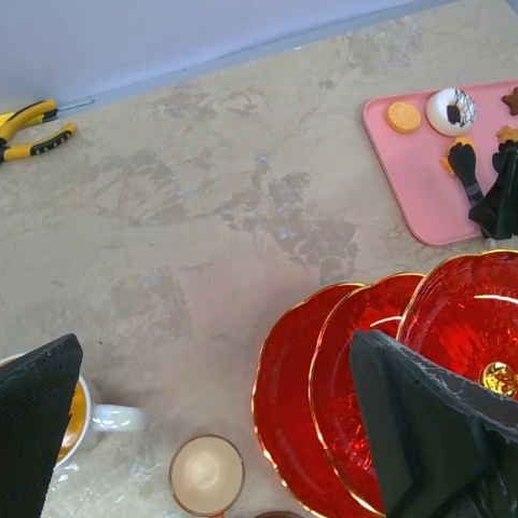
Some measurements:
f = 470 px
The estimated width of the iced doughnut at (448, 110) is 6.7 centimeters.
The segment joining the pink tray at (430, 193) and the iced doughnut at (448, 110) has a length of 12.0 centimeters.
Relative to the camera, the pink tray at (430, 193) sits at a depth of 60.0 centimeters.
